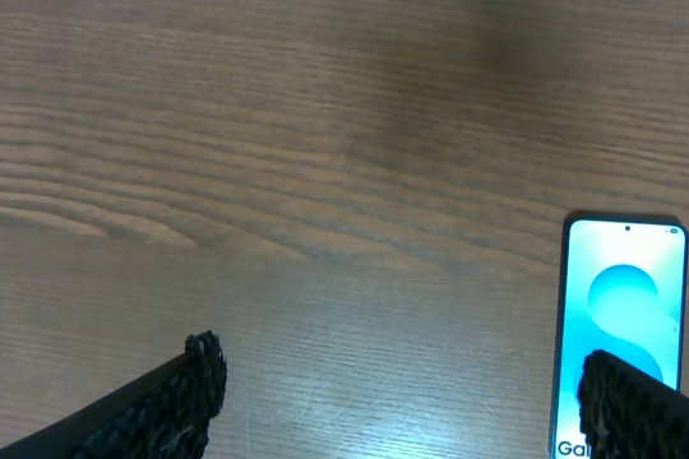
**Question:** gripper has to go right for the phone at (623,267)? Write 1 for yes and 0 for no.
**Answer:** 1

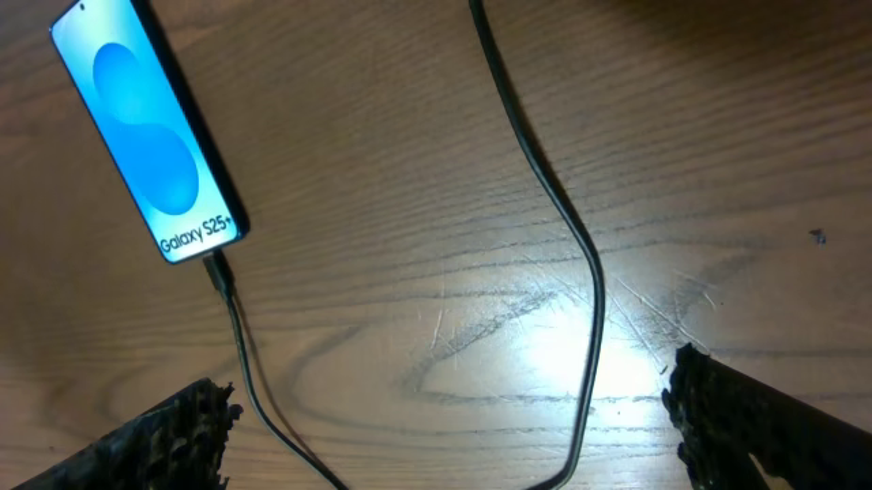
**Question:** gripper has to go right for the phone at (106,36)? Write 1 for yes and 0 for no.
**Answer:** 0

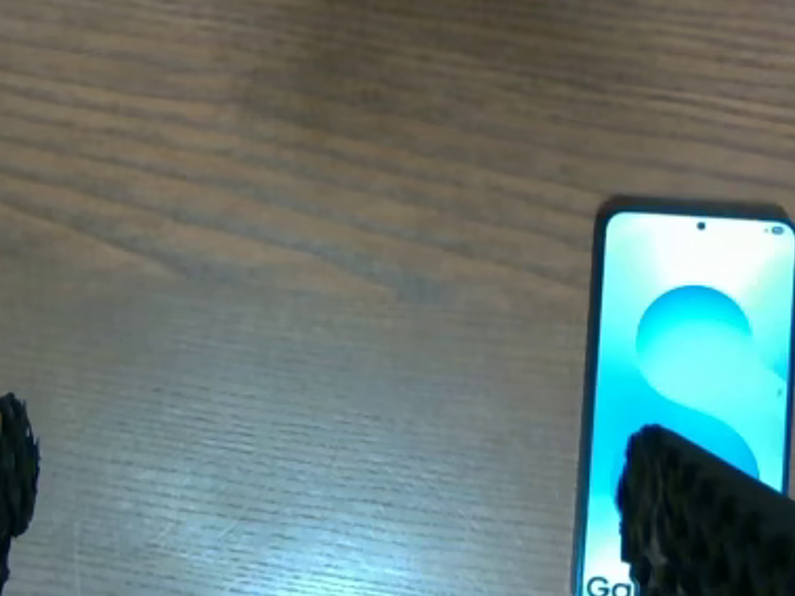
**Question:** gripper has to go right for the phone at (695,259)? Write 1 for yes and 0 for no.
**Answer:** 1

